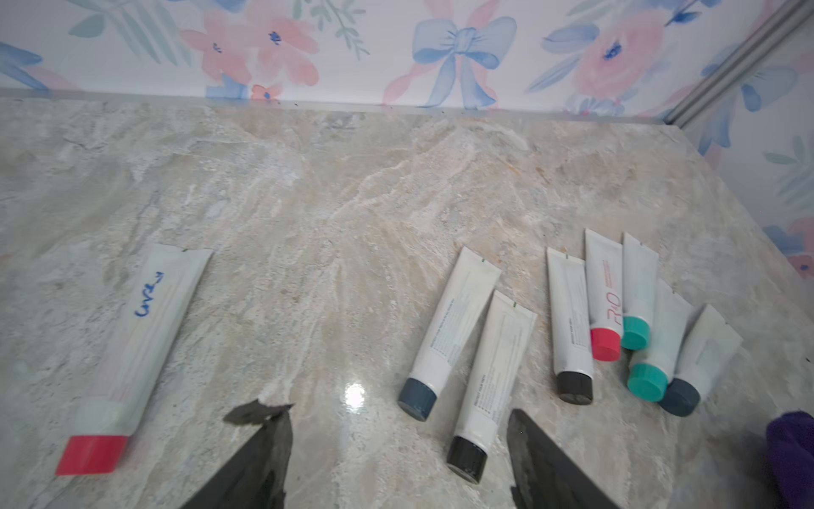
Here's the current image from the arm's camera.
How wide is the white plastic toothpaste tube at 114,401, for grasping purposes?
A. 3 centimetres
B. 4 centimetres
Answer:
B
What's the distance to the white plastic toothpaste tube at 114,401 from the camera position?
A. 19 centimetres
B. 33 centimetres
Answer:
A
